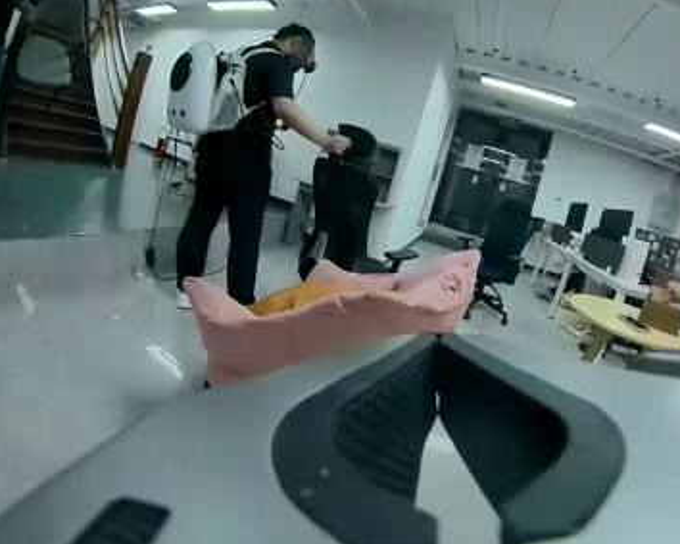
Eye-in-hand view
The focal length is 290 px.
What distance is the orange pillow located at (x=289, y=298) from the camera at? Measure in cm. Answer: The camera sees the orange pillow located at (x=289, y=298) at a depth of 94.8 centimeters.
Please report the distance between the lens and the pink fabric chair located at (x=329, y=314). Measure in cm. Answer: In camera coordinates, the pink fabric chair located at (x=329, y=314) has a depth of 47.4 centimeters.
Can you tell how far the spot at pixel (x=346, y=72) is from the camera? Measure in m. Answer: The distance from the camera to the spot at pixel (x=346, y=72) is 2.721 meters.
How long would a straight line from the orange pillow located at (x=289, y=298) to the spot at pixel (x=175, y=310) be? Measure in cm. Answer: The vector from the orange pillow located at (x=289, y=298) to the spot at pixel (x=175, y=310) has a length of 109.2 centimeters.
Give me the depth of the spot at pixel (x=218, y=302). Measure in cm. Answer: Along the camera's viewing axis, the spot at pixel (x=218, y=302) is 78.8 centimeters out.
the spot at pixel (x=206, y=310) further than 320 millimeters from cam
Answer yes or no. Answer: yes
